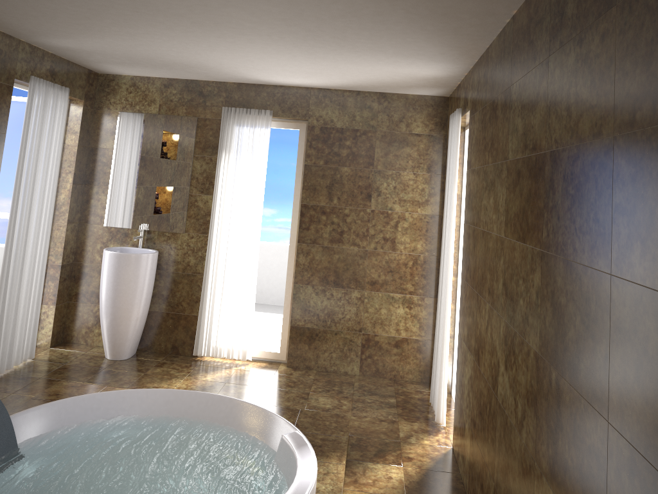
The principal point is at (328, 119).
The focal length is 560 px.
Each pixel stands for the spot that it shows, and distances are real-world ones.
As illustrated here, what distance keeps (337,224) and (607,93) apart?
3683mm

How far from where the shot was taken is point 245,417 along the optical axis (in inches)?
135

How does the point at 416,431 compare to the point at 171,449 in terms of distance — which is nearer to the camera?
the point at 171,449

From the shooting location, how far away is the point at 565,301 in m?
1.74

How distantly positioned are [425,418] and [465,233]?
1.46 m

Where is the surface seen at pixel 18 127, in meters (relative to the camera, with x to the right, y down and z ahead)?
(-2.82, 0.08, 5.05)

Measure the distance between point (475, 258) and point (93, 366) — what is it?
326cm

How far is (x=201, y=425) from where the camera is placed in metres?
3.41

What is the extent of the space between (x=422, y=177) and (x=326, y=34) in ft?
6.96

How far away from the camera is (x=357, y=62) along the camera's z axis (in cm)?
400

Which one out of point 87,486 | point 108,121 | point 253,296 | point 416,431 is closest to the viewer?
point 87,486

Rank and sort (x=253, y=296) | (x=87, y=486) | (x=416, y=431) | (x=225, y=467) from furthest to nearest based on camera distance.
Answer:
(x=253, y=296) → (x=416, y=431) → (x=225, y=467) → (x=87, y=486)

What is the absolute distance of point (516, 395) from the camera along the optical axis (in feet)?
7.22

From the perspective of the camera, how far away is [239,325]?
493 centimetres

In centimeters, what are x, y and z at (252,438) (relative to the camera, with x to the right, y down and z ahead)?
(-45, 189, 330)

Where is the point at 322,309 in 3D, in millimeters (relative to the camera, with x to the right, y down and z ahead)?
(-54, 1678, 4912)

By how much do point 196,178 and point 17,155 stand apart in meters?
1.61

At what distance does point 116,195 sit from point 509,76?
389 cm

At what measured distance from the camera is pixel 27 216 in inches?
170

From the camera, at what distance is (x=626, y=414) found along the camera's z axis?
1.29 meters

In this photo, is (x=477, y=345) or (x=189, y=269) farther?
(x=189, y=269)

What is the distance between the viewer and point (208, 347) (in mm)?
4887
